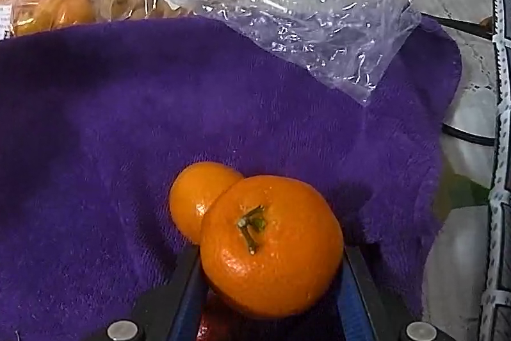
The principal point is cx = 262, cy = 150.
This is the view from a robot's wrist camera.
(1) Where would the mandarin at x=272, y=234 be in the camera's coordinate system (x forward, y left, z up)? Give x, y, z in cm.
Solution: 10.0, 0.0, -2.0
